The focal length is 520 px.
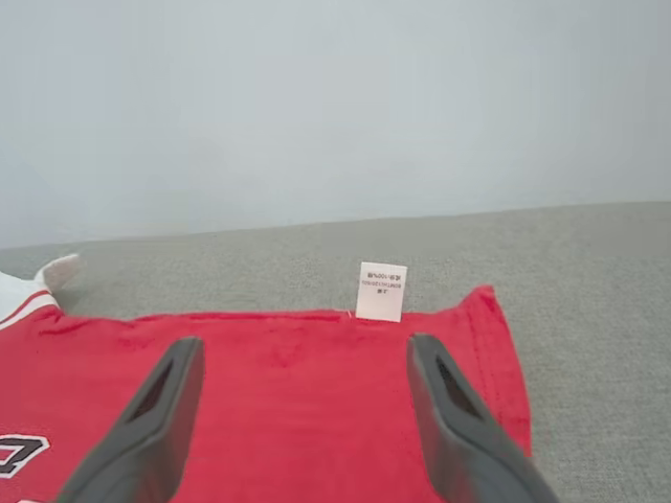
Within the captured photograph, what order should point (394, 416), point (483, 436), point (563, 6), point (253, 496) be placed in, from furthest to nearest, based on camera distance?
point (563, 6) > point (394, 416) > point (253, 496) > point (483, 436)

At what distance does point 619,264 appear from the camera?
1.138 ft

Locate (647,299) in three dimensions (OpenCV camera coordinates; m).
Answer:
(0.183, 0.028, 0.303)

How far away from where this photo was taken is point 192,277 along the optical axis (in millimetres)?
380

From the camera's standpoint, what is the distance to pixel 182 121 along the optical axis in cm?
61.5

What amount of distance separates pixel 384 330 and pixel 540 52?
0.401m

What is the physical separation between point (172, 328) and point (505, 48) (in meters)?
0.446

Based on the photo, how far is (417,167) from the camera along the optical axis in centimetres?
60.9

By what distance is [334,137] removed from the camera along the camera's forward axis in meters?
0.607

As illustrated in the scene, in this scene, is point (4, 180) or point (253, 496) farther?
point (4, 180)

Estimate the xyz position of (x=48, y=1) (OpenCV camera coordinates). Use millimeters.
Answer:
(-304, -264, 579)

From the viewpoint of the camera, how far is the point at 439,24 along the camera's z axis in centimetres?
55.6

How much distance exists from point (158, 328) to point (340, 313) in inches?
4.30

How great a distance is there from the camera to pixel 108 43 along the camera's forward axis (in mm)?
590

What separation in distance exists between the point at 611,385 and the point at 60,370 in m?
0.287

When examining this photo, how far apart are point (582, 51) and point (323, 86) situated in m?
0.262

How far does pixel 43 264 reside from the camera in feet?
1.466

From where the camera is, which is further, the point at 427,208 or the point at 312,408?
the point at 427,208

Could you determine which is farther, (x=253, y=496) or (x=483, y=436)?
(x=253, y=496)

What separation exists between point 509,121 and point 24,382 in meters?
0.518

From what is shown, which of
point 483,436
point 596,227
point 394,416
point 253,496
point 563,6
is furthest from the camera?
point 563,6

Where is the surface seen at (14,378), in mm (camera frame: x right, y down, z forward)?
(-180, 70, 275)

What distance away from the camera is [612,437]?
21.3cm
